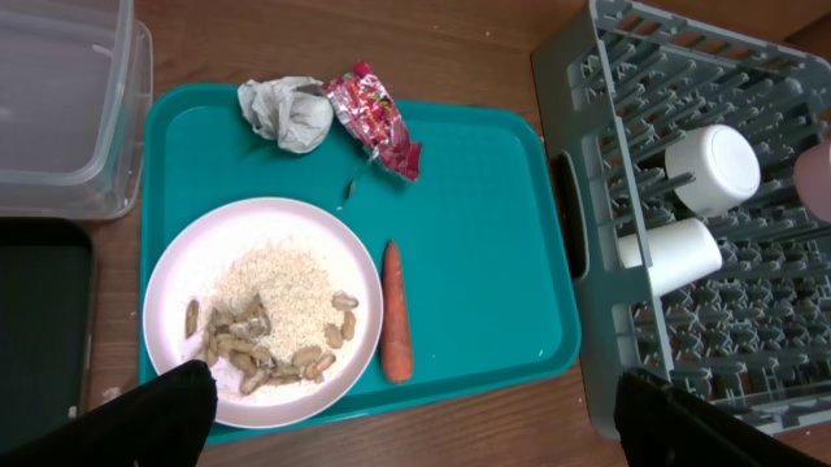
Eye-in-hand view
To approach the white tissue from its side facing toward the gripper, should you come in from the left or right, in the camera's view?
Right
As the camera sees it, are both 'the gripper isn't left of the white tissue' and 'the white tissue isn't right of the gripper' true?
Yes
